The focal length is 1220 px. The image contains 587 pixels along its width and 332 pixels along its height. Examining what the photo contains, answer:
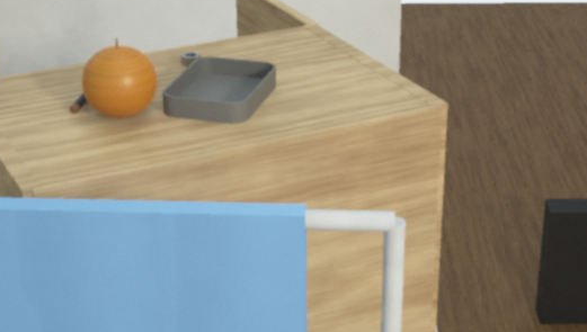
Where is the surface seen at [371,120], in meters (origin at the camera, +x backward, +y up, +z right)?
(-1.195, 0.044, 0.076)

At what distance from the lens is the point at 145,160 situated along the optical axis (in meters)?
1.114

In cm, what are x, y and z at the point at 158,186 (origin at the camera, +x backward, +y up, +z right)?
(-111.4, -1.9, -12.3)

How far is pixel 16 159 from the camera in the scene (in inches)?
43.98

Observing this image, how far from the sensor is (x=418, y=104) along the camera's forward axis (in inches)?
48.59

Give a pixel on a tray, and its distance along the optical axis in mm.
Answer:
(220, 90), 1263 mm

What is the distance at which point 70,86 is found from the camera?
1.287 m

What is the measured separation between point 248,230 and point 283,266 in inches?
1.58

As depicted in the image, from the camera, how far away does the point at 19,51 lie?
244.0cm

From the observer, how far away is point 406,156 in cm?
123.2

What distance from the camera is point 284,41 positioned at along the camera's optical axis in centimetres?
141.3

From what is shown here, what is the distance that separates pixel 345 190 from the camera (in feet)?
3.980
